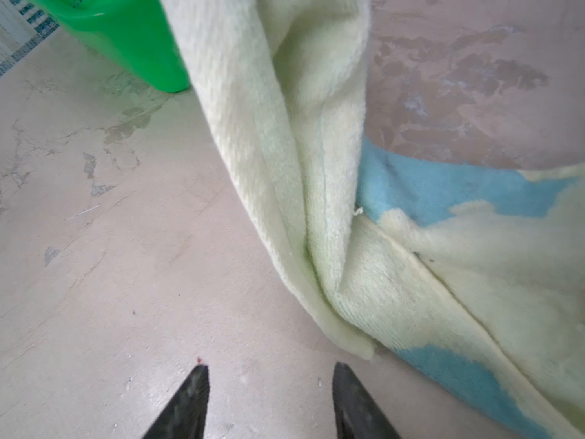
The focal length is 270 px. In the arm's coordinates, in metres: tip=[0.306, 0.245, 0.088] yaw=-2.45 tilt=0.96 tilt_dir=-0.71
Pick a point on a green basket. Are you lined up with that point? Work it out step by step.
Green basket: pixel (124, 28)
Where the gripper would land if it went straight down: (297, 381)
Gap right in the picture ≈ -0.110 m
Gap up in the picture ≈ 0.230 m
Picture right, in the arm's axes = (cos(yaw), sin(yaw)) = (cos(-2.45), sin(-2.45)) = (-0.770, -0.638)
Picture up, in the arm's axes = (-sin(yaw), cos(yaw)) = (0.638, -0.770)
Move = gap right * picture right + gap up * picture up = -0.110 * (-0.770, -0.638) + 0.230 * (0.638, -0.770) = (0.231, -0.107) m
Target = tip + move = (0.306, 0.245) + (0.231, -0.107) = (0.537, 0.138) m
Distance to move = sqrt(0.231^2 + (-0.107)^2) = 0.255 m
Lined up (within 0.02 m)? 0.255 >= 0.02, so no
